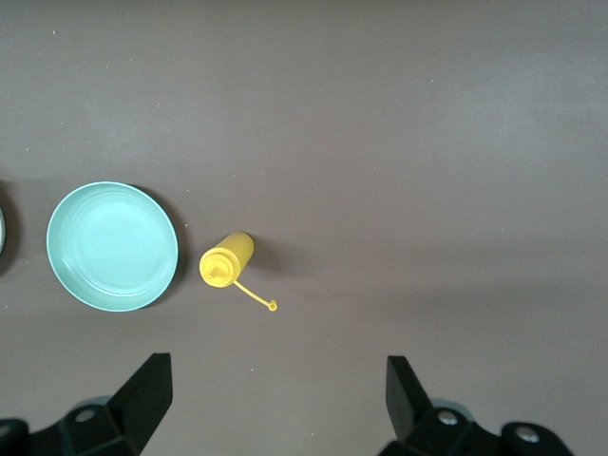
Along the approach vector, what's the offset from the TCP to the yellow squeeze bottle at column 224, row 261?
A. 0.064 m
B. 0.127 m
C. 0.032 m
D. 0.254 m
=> D
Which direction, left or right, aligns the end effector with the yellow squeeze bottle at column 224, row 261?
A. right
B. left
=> B
